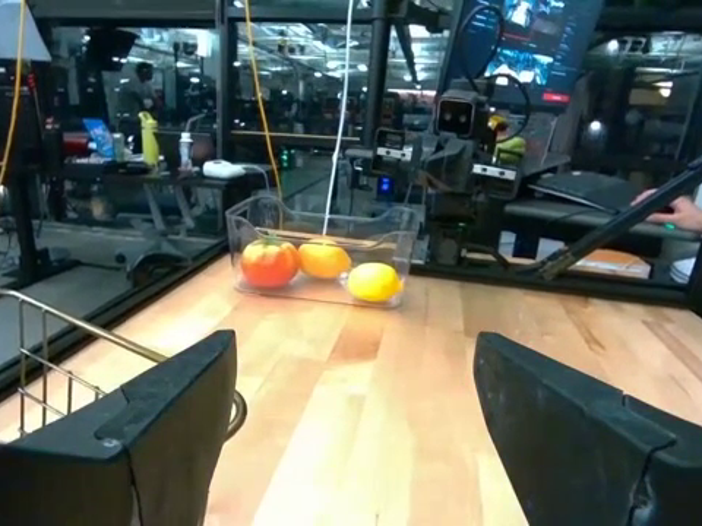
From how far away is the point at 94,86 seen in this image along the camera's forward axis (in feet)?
10.148

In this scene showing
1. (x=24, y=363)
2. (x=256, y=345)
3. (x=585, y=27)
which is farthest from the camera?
(x=585, y=27)

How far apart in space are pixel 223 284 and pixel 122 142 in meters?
1.968

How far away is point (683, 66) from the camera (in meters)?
3.385

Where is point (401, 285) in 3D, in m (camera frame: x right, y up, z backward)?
(0.064, -0.030, -0.627)

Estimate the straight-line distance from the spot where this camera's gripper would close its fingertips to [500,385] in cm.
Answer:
3.2

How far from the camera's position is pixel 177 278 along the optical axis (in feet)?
2.085

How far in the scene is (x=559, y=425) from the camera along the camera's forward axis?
0.074 m

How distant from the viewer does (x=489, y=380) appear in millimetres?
99

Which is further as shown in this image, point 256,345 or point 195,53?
point 195,53

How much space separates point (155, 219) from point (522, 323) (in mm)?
2685

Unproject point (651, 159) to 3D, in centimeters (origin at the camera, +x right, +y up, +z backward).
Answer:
(216.2, 74.4, -356.5)

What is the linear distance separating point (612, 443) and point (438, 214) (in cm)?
67.6

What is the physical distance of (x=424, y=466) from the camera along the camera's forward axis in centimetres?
34.5

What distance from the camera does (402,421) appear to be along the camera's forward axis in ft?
1.294

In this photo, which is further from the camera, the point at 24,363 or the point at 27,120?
the point at 27,120

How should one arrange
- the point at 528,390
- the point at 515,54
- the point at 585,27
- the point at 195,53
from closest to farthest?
1. the point at 528,390
2. the point at 515,54
3. the point at 585,27
4. the point at 195,53

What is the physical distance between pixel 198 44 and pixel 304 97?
0.823 m

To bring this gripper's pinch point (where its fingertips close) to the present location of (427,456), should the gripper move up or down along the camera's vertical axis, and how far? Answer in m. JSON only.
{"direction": "down", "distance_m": 0.125}

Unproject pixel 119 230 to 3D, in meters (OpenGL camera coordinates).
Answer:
(-1.708, 0.241, -3.359)

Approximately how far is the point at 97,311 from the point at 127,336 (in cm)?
5.8

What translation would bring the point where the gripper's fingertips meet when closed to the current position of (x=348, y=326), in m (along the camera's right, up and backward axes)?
(-0.006, -0.055, -0.448)

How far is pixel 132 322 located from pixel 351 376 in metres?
0.262

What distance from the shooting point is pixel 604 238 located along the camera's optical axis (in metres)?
0.698

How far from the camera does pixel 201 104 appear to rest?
3.334 m

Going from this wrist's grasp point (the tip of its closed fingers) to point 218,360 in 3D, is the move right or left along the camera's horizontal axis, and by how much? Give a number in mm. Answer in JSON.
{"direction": "left", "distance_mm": 27}
